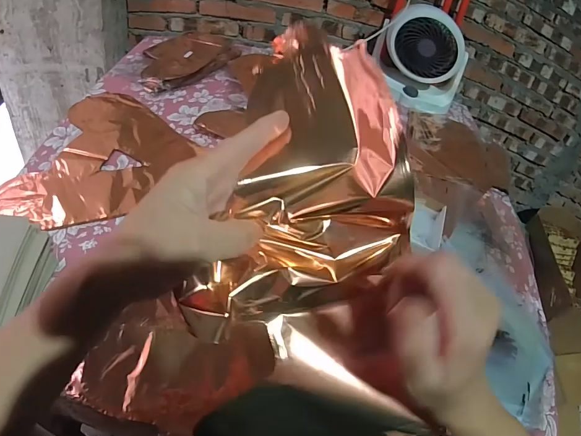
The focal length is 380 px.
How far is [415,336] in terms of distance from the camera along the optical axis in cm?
18.1

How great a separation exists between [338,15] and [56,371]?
1.080 m

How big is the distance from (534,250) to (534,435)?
2.966 ft

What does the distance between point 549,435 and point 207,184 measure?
611mm

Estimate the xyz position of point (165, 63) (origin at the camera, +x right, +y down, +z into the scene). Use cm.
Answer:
(-30.9, -41.4, 90.3)

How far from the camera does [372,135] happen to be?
10.59 inches

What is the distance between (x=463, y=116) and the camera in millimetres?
1001

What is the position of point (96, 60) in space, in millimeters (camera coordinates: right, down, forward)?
(-565, -500, 981)

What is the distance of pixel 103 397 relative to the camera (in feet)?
1.151

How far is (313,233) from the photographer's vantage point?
0.263 meters

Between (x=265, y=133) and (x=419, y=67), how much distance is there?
0.800 metres

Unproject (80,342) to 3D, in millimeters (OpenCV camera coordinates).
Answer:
(-140, 83, 217)

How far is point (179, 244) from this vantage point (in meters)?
0.204

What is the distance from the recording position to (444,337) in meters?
0.190

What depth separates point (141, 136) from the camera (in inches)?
25.96

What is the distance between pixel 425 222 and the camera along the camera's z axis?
0.553m
